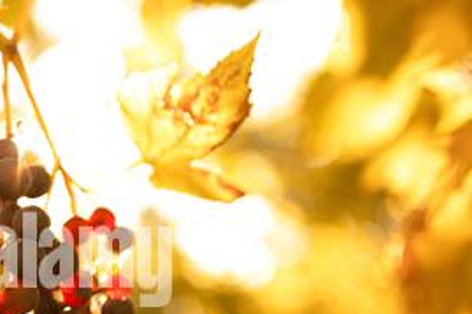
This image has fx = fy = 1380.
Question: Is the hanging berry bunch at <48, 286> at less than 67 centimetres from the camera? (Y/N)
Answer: Y

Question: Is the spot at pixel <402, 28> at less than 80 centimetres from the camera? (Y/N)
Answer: Y

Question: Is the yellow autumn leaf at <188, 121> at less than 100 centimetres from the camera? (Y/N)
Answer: Y

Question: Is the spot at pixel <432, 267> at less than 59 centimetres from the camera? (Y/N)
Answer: Y

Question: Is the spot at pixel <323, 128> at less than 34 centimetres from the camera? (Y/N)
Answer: N

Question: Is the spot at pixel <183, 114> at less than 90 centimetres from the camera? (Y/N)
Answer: Y

